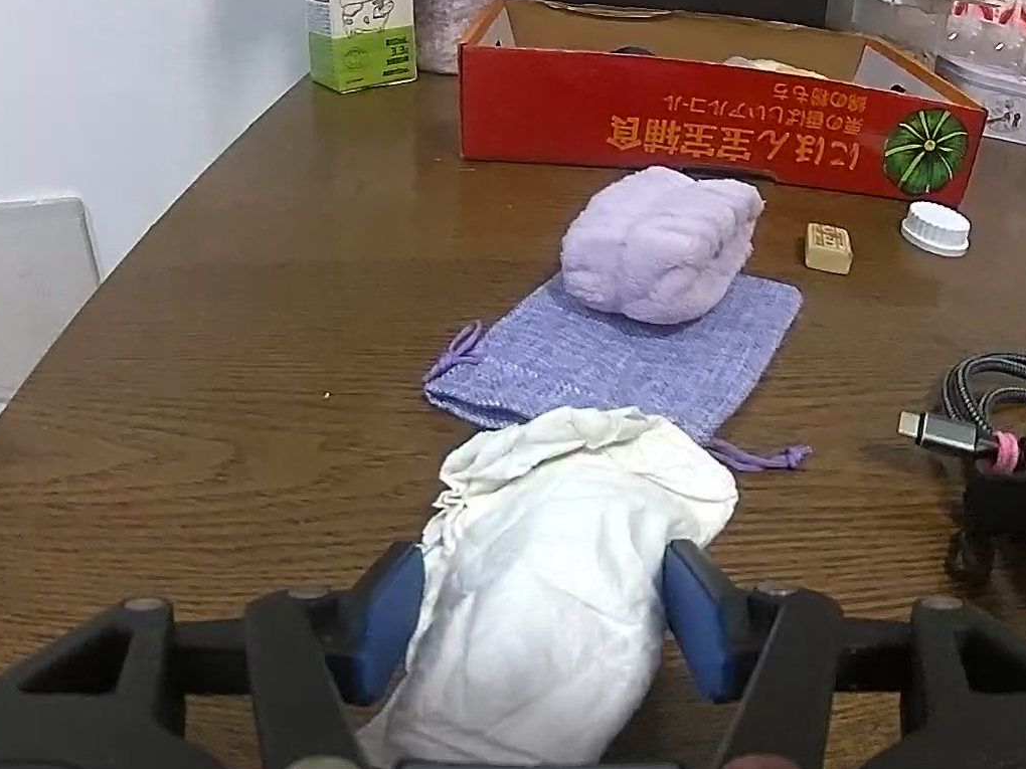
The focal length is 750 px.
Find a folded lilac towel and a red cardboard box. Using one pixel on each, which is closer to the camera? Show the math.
Folded lilac towel: pixel (662, 243), depth: about 25.8 cm
Red cardboard box: pixel (712, 118), depth: about 40.5 cm
Comparison: 25.8 < 40.5
Answer: folded lilac towel
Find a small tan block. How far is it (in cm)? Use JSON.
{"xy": [830, 248], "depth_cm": 33.4}
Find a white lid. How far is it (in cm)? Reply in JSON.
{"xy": [935, 228], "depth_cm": 36.4}
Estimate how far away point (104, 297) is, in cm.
30.0
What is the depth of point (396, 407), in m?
0.24
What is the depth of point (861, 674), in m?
0.09
